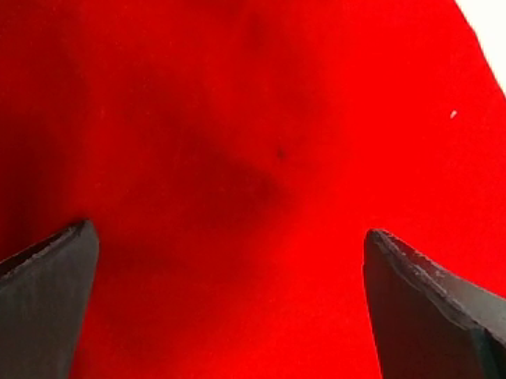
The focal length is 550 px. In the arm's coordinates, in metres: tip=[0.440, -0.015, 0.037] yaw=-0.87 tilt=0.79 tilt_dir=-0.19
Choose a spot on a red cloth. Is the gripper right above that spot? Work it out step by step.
Red cloth: pixel (198, 43)
Going straight down, the gripper lands at: (177, 204)
Error right in the image ~ 0.008 m
Error up in the image ~ 0.048 m
Image right, in the arm's axes = (cos(yaw), sin(yaw)) = (cos(-0.87), sin(-0.87)) = (0.645, -0.764)
Image up, in the arm's axes = (-sin(yaw), cos(yaw)) = (0.764, 0.645)
Move = error right * image right + error up * image up = 0.008 * (0.645, -0.764) + 0.048 * (0.764, 0.645) = (0.042, 0.025) m
Goal = tip + move = (0.440, -0.015) + (0.042, 0.025) = (0.482, 0.010) m
Length of the move = sqrt(0.042**2 + 0.025**2) = 0.049 m
Lined up (within 0.02 m)? 0.049 >= 0.02, so no
